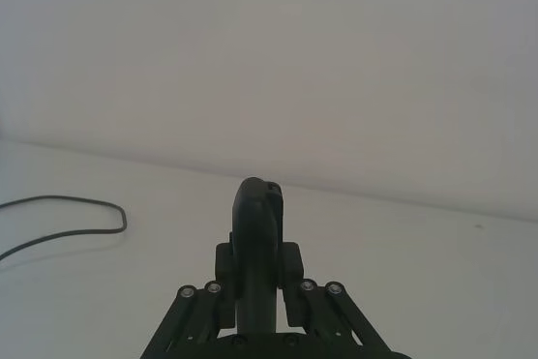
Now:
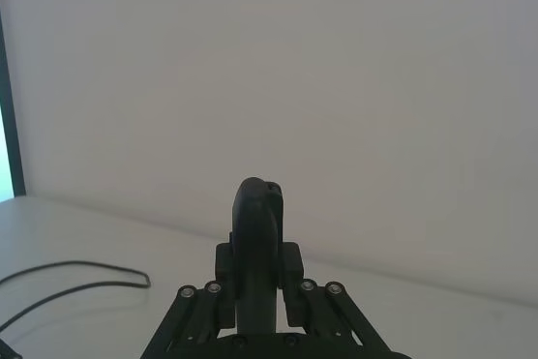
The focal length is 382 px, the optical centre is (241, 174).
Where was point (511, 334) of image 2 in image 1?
[493, 250]
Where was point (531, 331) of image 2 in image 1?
[512, 247]
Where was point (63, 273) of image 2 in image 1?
[34, 211]
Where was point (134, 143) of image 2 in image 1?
[103, 77]
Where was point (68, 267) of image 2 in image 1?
[39, 206]
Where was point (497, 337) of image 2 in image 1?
[480, 253]
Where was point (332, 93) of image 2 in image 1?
[313, 8]
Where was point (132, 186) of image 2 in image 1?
[105, 124]
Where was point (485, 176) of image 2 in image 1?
[473, 93]
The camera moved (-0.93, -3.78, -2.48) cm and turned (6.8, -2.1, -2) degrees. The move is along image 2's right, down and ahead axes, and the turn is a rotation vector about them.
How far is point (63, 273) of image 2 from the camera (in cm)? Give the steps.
Same point in image 1: (34, 211)
Lens distortion: small
With the camera's turn undone = (34, 211) rotated by (-6.8, 2.1, 2) degrees = (46, 249)
Shift in y = 249 - 273 = -24 px
Pixels from centre = 249 - 174 = 75 px
Depth = (focal length * move down - pixels from centre * move ahead) / shift = (382 * (-3.78) - 75 * (-2.48)) / (-24) = (-1443.96 - (-186)) / (-24) = -1257.96 / (-24) = 52.4 cm
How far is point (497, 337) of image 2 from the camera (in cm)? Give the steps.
Same point in image 1: (480, 253)
Lens distortion: small
With the camera's turn undone = (480, 253) rotated by (-6.8, 2.1, 2) degrees = (505, 313)
Shift in y = 313 - 337 = -24 px
Pixels from centre = 313 - 174 = 139 px
Depth = (focal length * move down - pixels from centre * move ahead) / shift = (382 * (-3.78) - 139 * (-2.48)) / (-24) = (-1443.96 - (-344.72)) / (-24) = -1099.24 / (-24) = 45.8 cm
